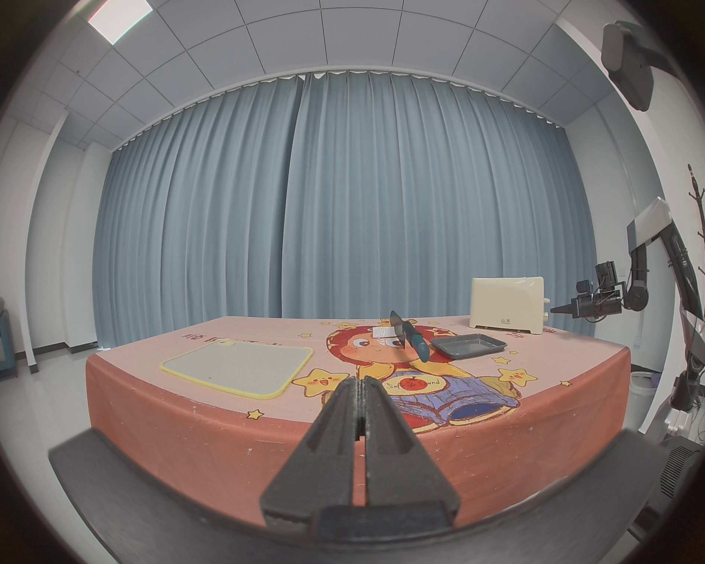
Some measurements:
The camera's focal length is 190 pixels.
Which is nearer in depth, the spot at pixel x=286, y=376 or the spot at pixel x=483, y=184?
The spot at pixel x=286, y=376 is nearer.
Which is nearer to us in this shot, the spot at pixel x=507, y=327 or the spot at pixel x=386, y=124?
That's the spot at pixel x=507, y=327.
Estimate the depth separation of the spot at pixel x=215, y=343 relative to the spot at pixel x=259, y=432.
23.5 centimeters more distance.
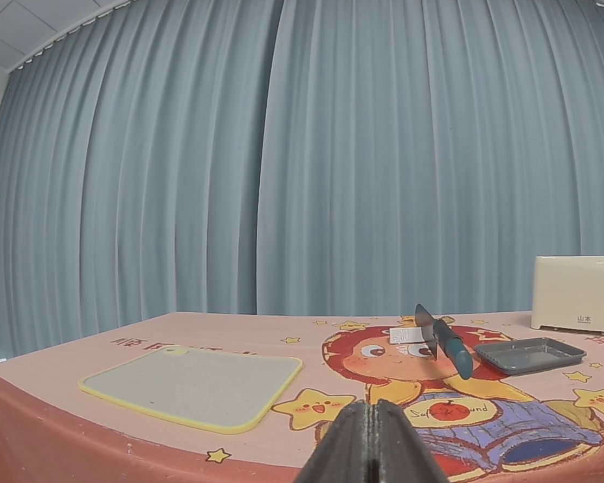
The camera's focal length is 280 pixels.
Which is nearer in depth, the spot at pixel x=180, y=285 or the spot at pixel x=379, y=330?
The spot at pixel x=379, y=330 is nearer.
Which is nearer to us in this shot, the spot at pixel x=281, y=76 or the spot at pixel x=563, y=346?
That's the spot at pixel x=563, y=346.
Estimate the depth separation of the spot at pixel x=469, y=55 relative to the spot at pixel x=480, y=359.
81.6 centimeters more distance.
